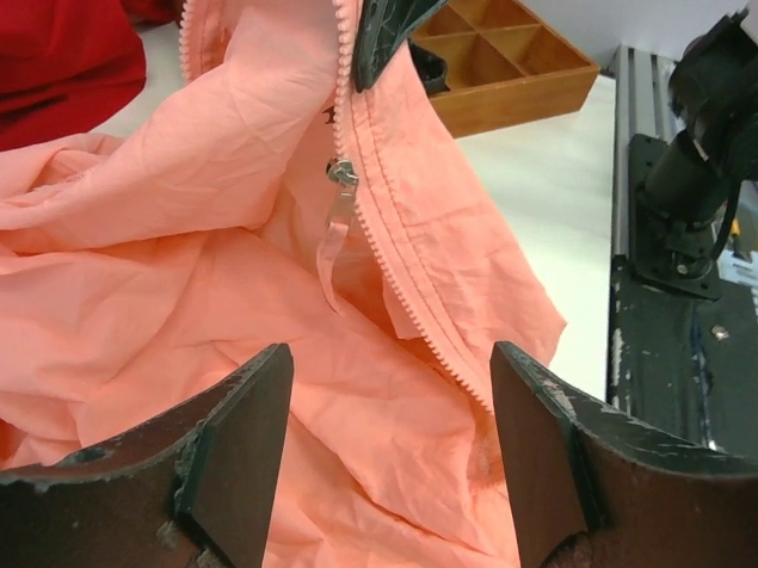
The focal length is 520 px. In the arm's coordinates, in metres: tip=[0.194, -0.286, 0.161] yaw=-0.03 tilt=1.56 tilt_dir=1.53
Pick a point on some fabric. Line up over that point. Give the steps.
Fabric: at (12, 72)
Where the gripper would land: (364, 496)
Gap right in the picture ≈ -0.241 m
Gap up in the picture ≈ 0.243 m
Picture right, in the arm's axes = (cos(yaw), sin(yaw)) = (cos(-0.03), sin(-0.03)) = (1.000, -0.030)
Picture up, in the arm's axes = (-sin(yaw), cos(yaw)) = (0.030, 1.000)
Move = gap right × picture right + gap up × picture up = -0.241 × (1.000, -0.030) + 0.243 × (0.030, 1.000) = (-0.234, 0.250) m
Goal = tip + move = (0.194, -0.286) + (-0.234, 0.250) = (-0.040, -0.036) m
Length of the move = √((-0.234)² + 0.250²) = 0.342 m
Lined up already (within 0.02 m)? 0.342 ≥ 0.02, so no
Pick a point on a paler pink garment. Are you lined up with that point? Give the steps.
Paler pink garment: at (106, 261)
Where the gripper would land: (364, 496)
Gap right in the picture ≈ -0.131 m
Gap up in the picture ≈ 0.087 m
Picture right, in the arm's axes = (cos(yaw), sin(yaw)) = (cos(-0.03), sin(-0.03)) = (1.000, -0.030)
Picture up, in the arm's axes = (-sin(yaw), cos(yaw)) = (0.030, 1.000)
Move = gap right × picture right + gap up × picture up = -0.131 × (1.000, -0.030) + 0.087 × (0.030, 1.000) = (-0.128, 0.091) m
Goal = tip + move = (0.194, -0.286) + (-0.128, 0.091) = (0.066, -0.195) m
Length of the move = √((-0.128)² + 0.091²) = 0.157 m
Lined up (within 0.02 m)? 0.157 ≥ 0.02, so no
